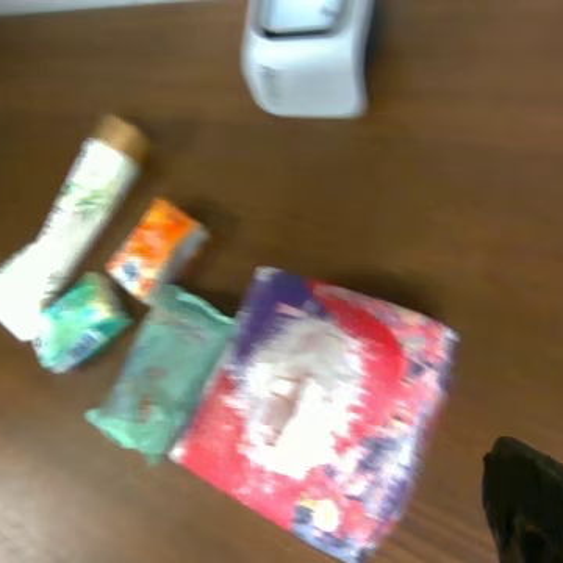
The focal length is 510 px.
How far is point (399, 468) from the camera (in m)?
0.249
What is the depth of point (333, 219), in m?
0.377
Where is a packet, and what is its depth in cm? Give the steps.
Location: (185, 333)
Endpoints: (120, 445), (205, 302)
Size in pixels = √((205 - 120)² + (445 - 302)²) = 166 px
Physical size ≈ 11.3 cm
Distance from the camera = focal length · physical size / size in pixels = 510 · 11.3 / 166 = 34.7 cm
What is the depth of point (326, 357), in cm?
27.0
